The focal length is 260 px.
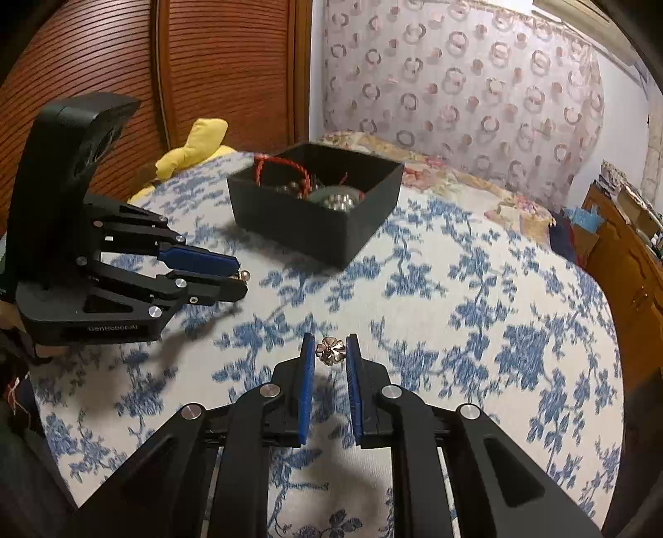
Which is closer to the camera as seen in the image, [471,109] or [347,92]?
[471,109]

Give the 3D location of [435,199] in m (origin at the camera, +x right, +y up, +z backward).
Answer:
(0.138, 0.105, -0.303)

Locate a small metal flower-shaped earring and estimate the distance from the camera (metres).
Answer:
(329, 350), 0.123 metres

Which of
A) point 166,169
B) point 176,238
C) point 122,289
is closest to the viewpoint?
point 122,289

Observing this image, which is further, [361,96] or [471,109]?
[361,96]

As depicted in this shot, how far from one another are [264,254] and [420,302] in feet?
0.450

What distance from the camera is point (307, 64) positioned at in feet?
5.002

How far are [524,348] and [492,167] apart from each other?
2.000m

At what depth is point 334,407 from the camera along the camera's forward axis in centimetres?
13.2

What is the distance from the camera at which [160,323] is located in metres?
0.101

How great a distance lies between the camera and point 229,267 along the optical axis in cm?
17.6

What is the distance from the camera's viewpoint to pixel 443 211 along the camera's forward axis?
0.282 meters

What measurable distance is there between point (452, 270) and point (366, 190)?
0.134 metres

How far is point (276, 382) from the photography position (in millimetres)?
85

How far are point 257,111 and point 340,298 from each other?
1.149m

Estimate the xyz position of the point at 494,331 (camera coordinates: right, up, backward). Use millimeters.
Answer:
(128, -41, -165)

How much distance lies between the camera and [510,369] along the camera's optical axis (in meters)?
0.142

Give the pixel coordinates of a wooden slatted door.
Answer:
(187,70)

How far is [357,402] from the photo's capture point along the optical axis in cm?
7.8
